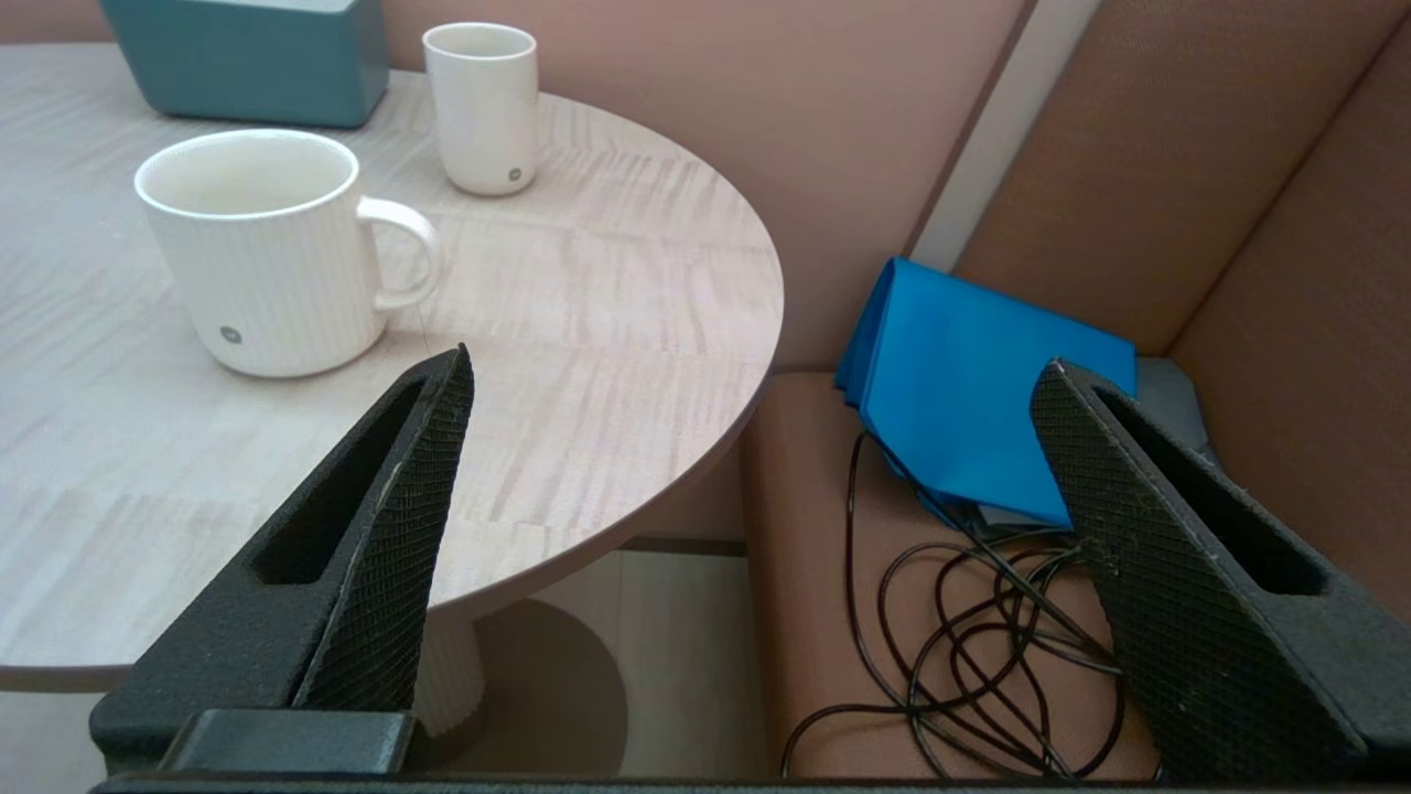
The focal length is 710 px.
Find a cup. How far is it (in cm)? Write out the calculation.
Pixel: (482, 56)
Edges: (435, 111), (536, 106)
Span in the image = sqrt((536 - 435)^2 + (111 - 106)^2) = 101 px
Actual span: about 6.7 cm
Distance = focal length * actual span / span in the image = 710 * 6.7 / 101 = 47.1 cm
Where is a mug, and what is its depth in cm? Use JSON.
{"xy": [267, 244], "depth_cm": 30.4}
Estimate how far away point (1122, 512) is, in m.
0.094
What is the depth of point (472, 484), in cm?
32.6
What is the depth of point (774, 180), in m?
0.769
